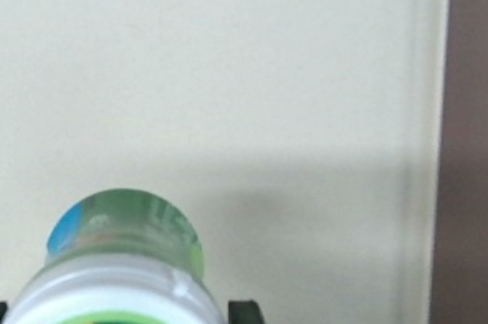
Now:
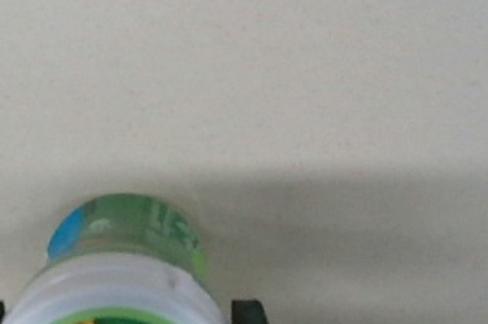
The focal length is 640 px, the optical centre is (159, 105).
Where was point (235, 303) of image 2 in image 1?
on the gripper
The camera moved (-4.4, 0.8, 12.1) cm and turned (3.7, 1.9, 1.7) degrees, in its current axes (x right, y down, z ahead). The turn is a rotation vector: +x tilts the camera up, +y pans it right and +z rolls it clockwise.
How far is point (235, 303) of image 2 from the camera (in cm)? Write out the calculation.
Match in image 1: it moves with the camera, so can't triangulate
Depth by eye ≈ 14.3 cm
